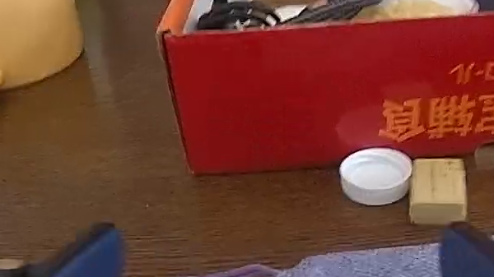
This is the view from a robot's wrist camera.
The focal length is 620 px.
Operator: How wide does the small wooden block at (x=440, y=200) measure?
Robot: 23 millimeters, roughly.
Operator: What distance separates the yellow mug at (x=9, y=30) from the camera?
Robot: That's 367 millimeters.
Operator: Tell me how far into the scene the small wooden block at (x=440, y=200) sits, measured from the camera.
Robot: The small wooden block at (x=440, y=200) sits about 230 millimeters away.
